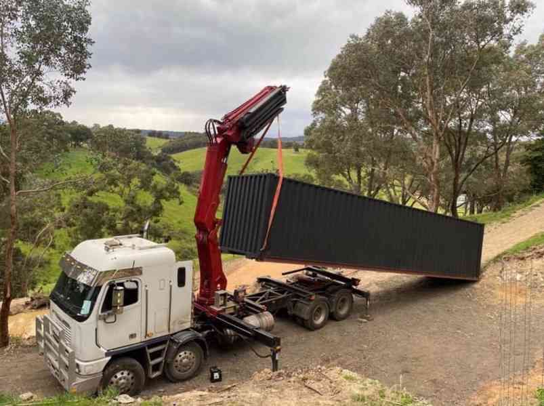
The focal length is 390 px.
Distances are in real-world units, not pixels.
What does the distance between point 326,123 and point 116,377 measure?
75.2 ft

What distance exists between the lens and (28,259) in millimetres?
20922

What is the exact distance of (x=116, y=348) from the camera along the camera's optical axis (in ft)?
24.1

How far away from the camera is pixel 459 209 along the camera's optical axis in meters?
57.7

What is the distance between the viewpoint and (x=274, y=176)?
9414 mm

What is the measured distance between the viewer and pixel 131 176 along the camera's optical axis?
88.3 feet

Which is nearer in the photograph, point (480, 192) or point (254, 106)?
point (254, 106)

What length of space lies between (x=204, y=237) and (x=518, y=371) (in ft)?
25.1

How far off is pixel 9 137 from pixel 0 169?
1.51 m

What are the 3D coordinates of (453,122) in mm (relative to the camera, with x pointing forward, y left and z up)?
(26906, -12450, 5528)

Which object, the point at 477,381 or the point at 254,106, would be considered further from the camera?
the point at 254,106

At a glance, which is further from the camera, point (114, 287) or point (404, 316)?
point (404, 316)

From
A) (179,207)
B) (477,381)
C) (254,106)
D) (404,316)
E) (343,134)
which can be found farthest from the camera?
(179,207)

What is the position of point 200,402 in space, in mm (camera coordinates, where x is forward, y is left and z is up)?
(6191, 1133, -3143)

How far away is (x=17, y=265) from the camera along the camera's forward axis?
2012 cm

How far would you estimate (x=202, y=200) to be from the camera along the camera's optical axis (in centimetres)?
978

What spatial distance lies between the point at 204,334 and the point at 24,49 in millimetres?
8071

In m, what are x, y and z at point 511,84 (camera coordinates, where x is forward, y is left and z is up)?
(25.56, -15.58, 7.72)

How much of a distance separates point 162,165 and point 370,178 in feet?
134

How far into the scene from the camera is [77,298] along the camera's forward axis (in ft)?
24.1

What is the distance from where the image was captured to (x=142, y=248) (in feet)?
26.5

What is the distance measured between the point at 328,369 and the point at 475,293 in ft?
27.5

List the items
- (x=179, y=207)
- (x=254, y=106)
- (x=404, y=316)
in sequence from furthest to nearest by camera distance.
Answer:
1. (x=179, y=207)
2. (x=404, y=316)
3. (x=254, y=106)
